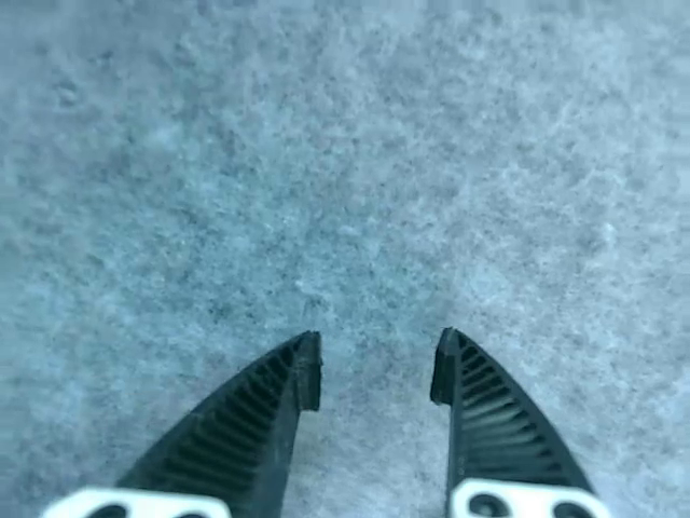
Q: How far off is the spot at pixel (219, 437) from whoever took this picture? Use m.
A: Looks like 0.089 metres.
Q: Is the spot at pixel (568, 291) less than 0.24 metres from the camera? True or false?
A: true
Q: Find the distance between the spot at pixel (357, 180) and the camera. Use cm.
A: 12.5 centimetres from the camera.
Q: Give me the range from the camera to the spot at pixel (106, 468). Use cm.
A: I'd say 12.5 centimetres.
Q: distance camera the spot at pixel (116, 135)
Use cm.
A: That's 12.1 centimetres.
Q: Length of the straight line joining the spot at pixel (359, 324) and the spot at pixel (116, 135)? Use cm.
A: Looks like 7.7 centimetres.
